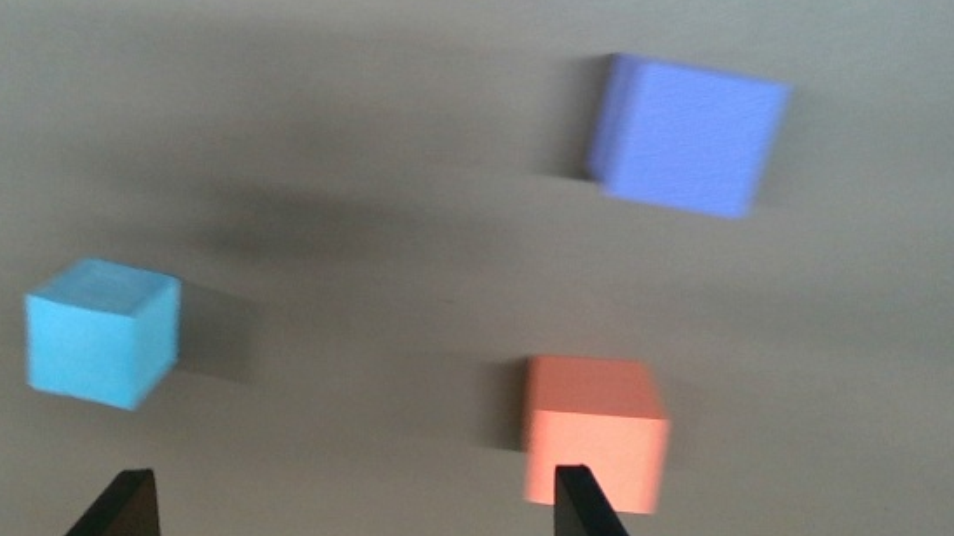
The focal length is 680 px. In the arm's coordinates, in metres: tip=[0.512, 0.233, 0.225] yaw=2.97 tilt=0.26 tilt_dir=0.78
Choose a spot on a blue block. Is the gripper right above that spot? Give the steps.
Blue block: at (105, 319)
Where the gripper would land: (439, 210)
Error right in the picture ≈ -0.171 m
Error up in the picture ≈ -0.047 m
Picture right, in the arm's axes = (cos(yaw), sin(yaw)) = (cos(2.97), sin(2.97)) = (-0.985, 0.171)
Picture up, in the arm's axes = (-sin(yaw), cos(yaw)) = (-0.171, -0.985)
Move = error right * picture right + error up * picture up = -0.171 * (-0.985, 0.171) + (-0.047) * (-0.171, -0.985) = (0.176, 0.017) m
Target = tip + move = (0.512, 0.233) + (0.176, 0.017) = (0.688, 0.250) m
Distance to move = sqrt(0.176^2 + 0.017^2) = 0.177 m
Lined up (within 0.02 m)? 0.177 >= 0.02, so no
